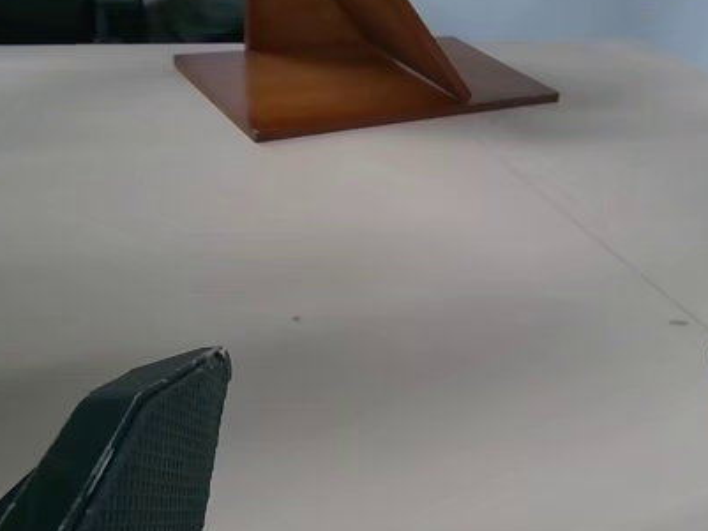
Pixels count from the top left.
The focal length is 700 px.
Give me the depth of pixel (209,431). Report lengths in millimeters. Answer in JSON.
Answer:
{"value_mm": 96}
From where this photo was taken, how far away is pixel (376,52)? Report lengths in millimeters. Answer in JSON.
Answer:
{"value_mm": 667}
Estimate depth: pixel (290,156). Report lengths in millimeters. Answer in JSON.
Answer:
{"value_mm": 494}
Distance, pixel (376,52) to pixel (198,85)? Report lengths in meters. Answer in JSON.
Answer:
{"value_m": 0.180}
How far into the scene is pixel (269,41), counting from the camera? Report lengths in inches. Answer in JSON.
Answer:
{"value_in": 25.6}
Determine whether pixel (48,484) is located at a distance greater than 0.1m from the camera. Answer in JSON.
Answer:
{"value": false}
